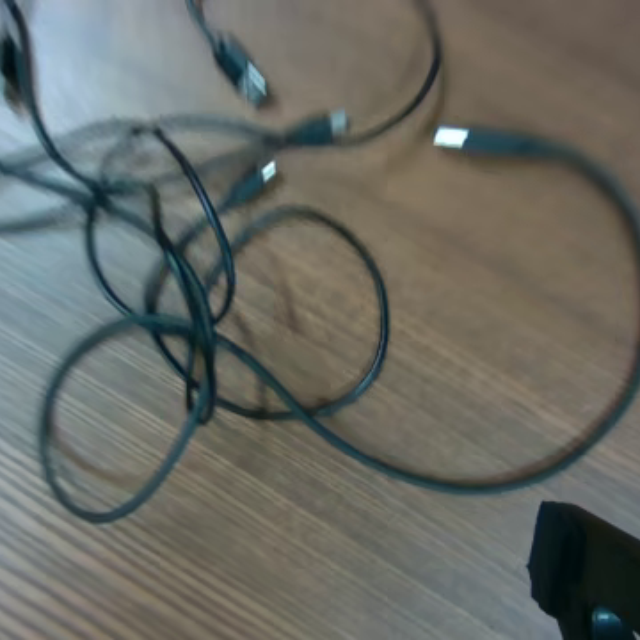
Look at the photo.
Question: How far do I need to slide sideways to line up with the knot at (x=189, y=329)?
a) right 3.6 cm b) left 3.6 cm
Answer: b)

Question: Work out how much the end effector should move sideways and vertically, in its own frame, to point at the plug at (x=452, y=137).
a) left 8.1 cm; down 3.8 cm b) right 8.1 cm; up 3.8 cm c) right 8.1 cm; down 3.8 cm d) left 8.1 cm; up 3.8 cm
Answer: b)

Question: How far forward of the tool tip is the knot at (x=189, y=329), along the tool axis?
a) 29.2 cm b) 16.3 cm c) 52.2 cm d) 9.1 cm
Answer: b)

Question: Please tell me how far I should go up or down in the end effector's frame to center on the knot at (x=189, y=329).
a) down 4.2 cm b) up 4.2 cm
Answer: a)

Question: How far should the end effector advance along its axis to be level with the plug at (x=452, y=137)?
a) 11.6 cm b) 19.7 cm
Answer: b)

